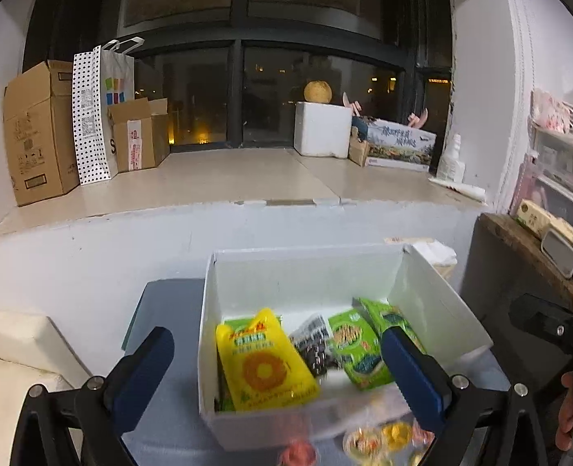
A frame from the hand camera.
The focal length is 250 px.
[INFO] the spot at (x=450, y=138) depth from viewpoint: 700 mm
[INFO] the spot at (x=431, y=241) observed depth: 399 mm
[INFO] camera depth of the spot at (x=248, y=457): 179 mm
